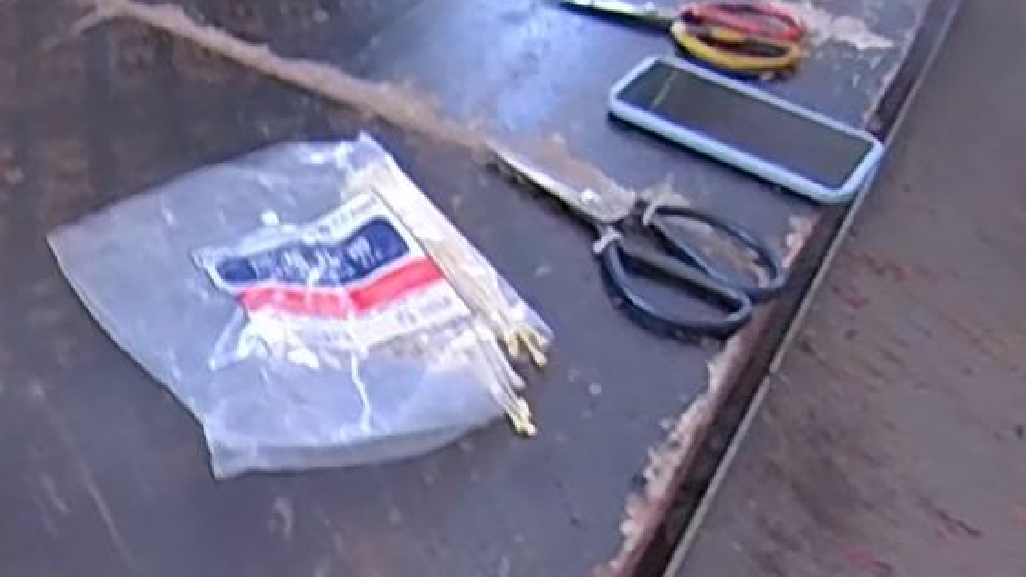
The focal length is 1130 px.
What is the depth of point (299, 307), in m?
0.57
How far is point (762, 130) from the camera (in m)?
0.75
